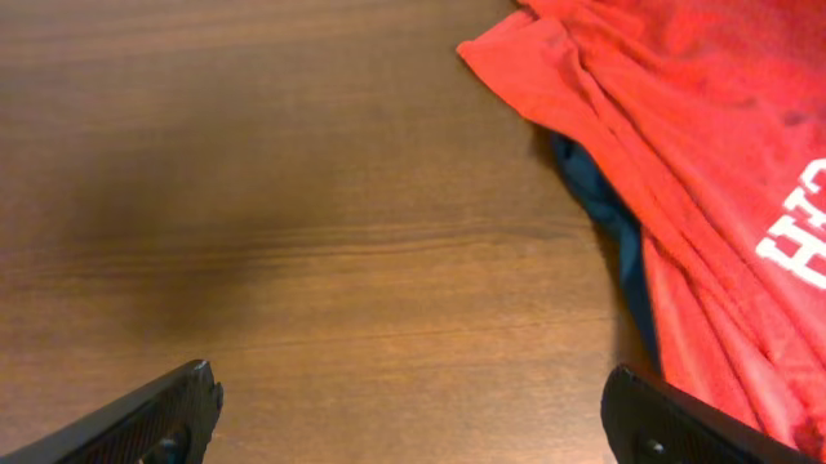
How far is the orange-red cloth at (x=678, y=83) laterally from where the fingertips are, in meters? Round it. Maybe 0.24 meters to the right.
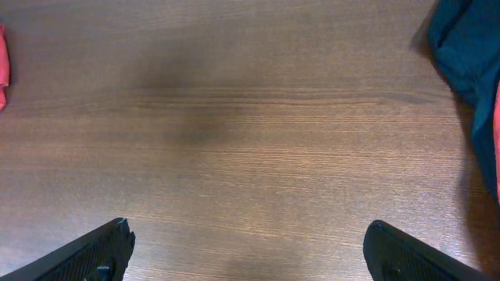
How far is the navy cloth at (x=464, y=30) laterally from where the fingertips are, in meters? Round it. Maybe 0.27 meters to the right.
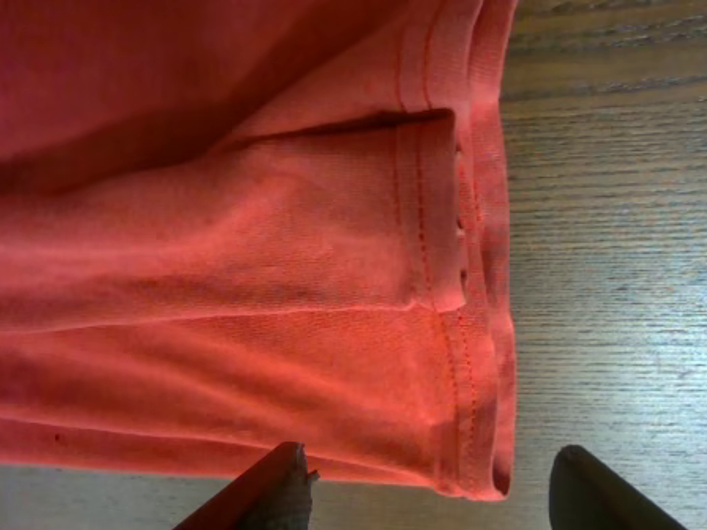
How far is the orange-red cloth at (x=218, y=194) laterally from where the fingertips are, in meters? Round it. Maybe 0.05 meters to the left.
